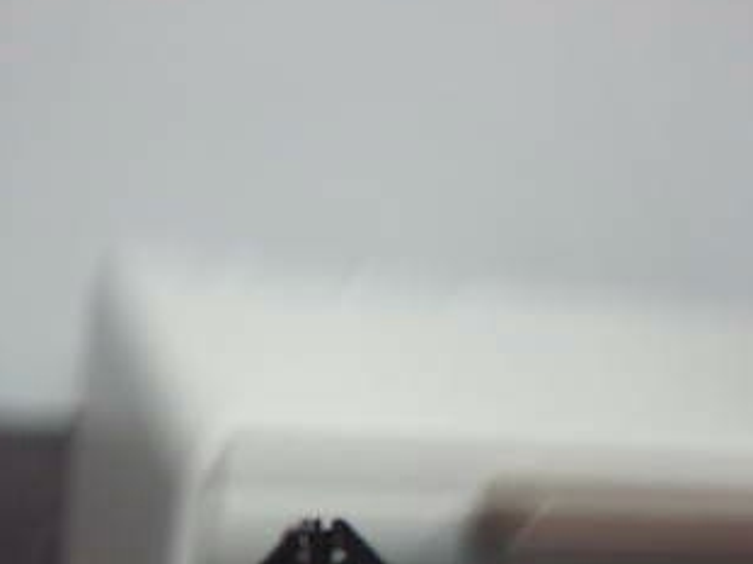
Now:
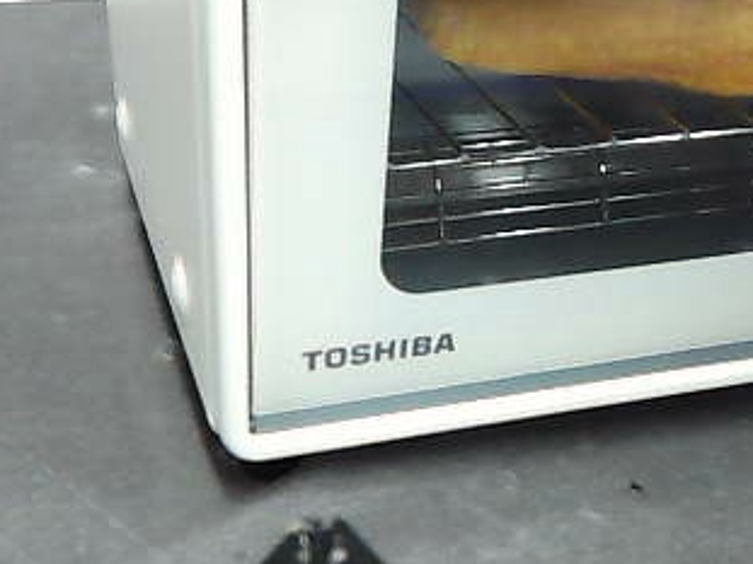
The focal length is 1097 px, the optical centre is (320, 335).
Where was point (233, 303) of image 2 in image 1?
out of view
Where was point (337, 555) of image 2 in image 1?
on the gripper
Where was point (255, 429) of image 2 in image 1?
out of view
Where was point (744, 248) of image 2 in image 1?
out of view
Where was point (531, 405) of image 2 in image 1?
out of view
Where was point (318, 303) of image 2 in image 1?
out of view
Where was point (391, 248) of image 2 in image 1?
out of view
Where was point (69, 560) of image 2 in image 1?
out of view
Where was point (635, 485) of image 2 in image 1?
out of view
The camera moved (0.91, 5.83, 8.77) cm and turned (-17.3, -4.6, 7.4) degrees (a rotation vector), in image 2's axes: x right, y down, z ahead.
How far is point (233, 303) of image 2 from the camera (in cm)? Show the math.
Same point in image 1: out of view, so can't triangulate
Depth ~ 26.0 cm
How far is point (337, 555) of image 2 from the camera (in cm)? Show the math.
Same point in image 1: it moves with the camera, so can't triangulate
Depth ~ 11.7 cm
